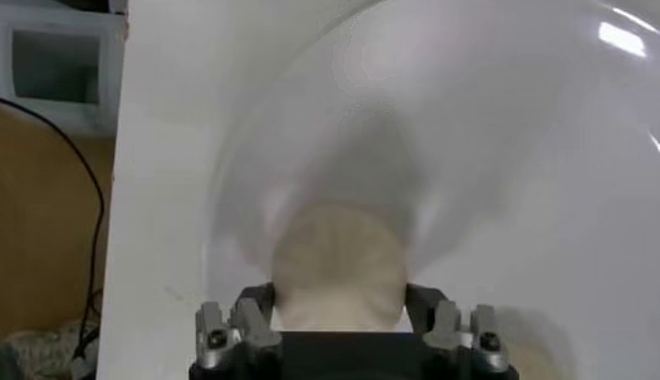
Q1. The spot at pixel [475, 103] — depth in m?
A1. 0.243 m

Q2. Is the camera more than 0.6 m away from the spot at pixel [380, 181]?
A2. no

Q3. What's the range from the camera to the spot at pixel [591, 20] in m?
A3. 0.232 m

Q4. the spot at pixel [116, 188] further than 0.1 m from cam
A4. yes

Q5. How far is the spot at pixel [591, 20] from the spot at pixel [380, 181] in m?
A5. 0.147 m

